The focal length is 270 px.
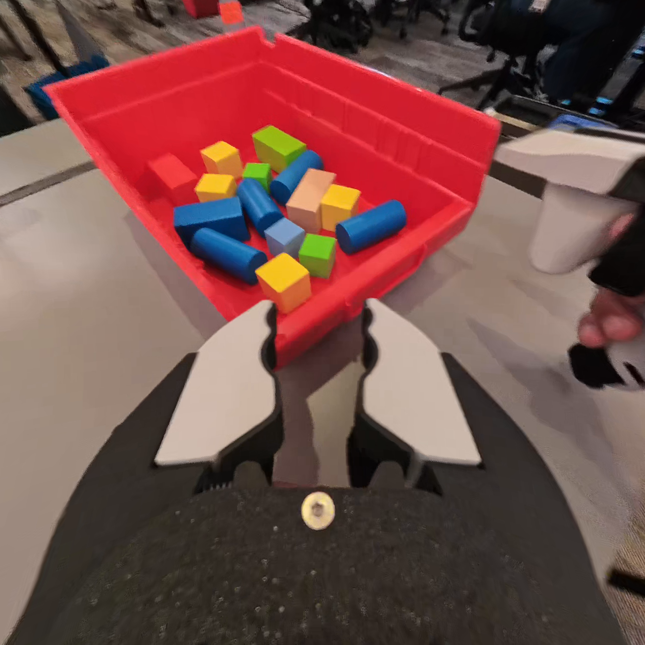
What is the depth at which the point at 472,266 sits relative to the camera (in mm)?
248

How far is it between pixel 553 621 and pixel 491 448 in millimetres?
29

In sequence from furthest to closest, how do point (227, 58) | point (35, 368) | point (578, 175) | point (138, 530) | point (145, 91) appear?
point (227, 58) > point (145, 91) > point (35, 368) > point (578, 175) > point (138, 530)

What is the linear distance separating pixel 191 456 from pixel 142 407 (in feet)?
0.075

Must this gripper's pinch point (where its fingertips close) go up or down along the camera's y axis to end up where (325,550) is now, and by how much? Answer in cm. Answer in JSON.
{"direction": "down", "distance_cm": 4.7}

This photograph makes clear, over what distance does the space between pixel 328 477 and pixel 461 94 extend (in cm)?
261.7

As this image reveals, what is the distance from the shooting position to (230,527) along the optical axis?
4.7 centimetres

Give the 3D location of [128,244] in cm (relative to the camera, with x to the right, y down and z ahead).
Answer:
(-19.6, -7.9, 27.4)

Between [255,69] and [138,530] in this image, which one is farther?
[255,69]

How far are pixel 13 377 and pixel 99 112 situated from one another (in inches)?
9.40

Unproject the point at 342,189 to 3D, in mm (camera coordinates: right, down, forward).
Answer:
(19, -126, 257)

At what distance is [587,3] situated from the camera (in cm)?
108.8

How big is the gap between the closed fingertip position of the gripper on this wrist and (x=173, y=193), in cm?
22.8

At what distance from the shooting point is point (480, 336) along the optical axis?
212mm

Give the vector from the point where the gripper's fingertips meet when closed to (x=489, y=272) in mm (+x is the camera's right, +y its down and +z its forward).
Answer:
(152, -35, 101)

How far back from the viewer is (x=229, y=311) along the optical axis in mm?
133

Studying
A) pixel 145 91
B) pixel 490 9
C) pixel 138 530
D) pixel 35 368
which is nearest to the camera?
pixel 138 530

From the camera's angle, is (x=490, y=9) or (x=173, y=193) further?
(x=490, y=9)

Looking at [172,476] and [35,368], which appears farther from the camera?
[35,368]

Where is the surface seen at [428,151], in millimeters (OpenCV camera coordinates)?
(85, -138, 217)

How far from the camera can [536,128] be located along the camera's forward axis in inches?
36.76

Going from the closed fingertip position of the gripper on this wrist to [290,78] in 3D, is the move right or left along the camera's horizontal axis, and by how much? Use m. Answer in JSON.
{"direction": "left", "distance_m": 0.032}

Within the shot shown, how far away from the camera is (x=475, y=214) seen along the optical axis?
0.927 ft

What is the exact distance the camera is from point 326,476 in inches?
6.57

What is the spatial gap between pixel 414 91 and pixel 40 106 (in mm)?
2179

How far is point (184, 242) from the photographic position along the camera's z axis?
25.1 cm

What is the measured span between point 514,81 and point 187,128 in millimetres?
2174
